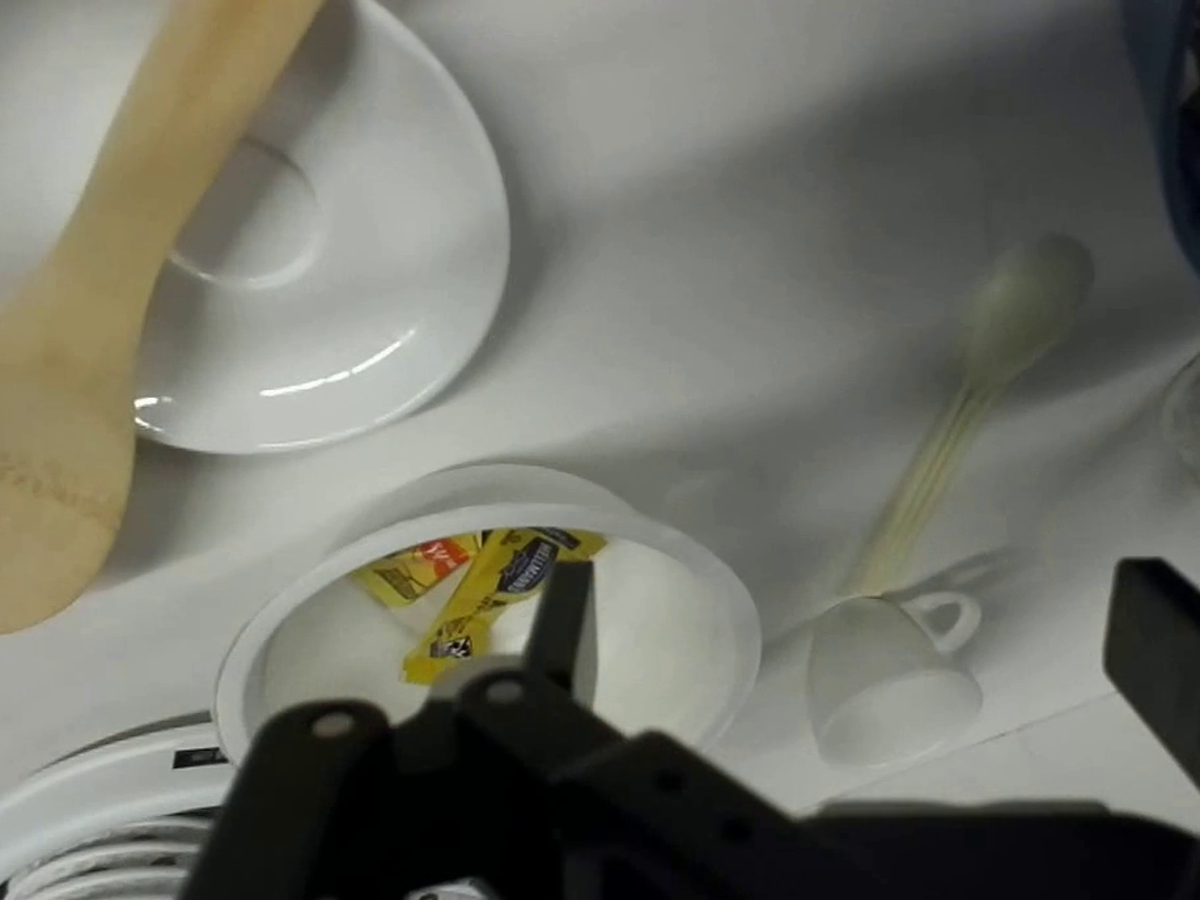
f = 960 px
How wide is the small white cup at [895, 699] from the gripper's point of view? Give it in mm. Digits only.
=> 60
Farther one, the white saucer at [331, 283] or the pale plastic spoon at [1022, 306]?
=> pale plastic spoon
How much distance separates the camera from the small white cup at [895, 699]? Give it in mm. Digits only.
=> 346
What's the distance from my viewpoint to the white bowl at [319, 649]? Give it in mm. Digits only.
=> 308
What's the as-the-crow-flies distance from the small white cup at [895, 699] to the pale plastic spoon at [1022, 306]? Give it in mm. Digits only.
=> 145
